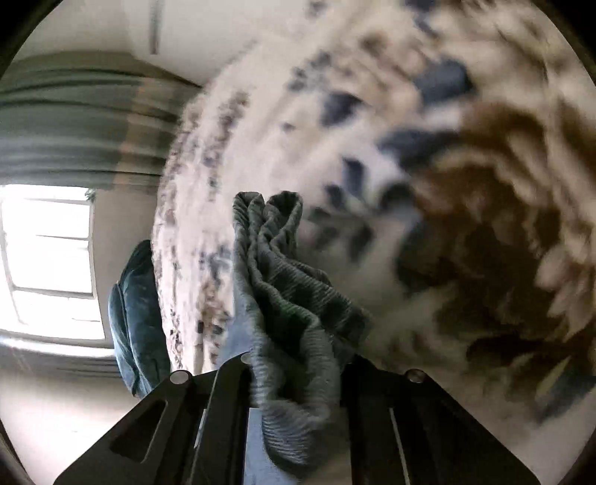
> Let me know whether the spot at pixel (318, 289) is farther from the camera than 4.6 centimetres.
Yes
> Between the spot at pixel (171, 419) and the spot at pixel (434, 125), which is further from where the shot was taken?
The spot at pixel (434, 125)
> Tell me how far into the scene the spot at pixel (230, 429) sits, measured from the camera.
Around 4.4 centimetres
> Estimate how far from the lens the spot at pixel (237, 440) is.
Around 4.3 centimetres
